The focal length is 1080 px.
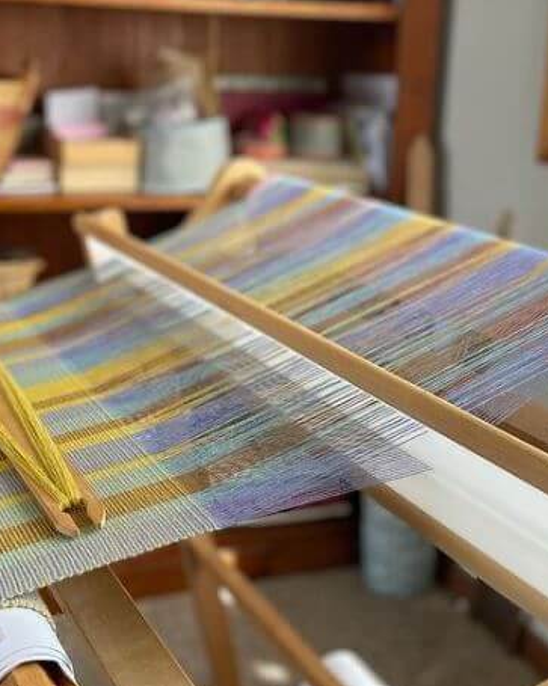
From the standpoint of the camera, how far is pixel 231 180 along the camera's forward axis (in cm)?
153

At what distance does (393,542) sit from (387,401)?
1.37 meters

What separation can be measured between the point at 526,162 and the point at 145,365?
41.5 inches

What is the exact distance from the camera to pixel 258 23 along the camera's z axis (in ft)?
7.46

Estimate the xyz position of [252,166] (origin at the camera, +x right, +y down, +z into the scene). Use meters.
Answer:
(-0.03, -0.25, 1.53)

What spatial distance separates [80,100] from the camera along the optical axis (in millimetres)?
2102

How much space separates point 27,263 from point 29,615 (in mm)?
1244

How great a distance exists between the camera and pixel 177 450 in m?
0.89

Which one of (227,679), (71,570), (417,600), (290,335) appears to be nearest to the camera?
(71,570)

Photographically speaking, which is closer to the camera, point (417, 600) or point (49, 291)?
point (49, 291)

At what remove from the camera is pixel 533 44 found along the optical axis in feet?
6.09

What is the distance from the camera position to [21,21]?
6.85 feet

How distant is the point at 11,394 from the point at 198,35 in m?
1.45

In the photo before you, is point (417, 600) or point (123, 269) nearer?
point (123, 269)

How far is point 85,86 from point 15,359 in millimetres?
1169

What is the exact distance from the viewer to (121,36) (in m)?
2.18

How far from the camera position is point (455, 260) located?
1.09 meters

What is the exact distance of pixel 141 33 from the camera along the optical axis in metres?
2.20

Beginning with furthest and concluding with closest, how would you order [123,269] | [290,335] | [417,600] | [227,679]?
[417,600] > [227,679] > [123,269] > [290,335]

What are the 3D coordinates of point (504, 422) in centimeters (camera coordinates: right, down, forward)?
(20, 7, 95)

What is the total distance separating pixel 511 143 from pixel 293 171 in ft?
1.36

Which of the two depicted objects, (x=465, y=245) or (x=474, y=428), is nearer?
(x=474, y=428)

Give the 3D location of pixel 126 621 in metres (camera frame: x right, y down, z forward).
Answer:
(-0.11, 0.20, 0.80)
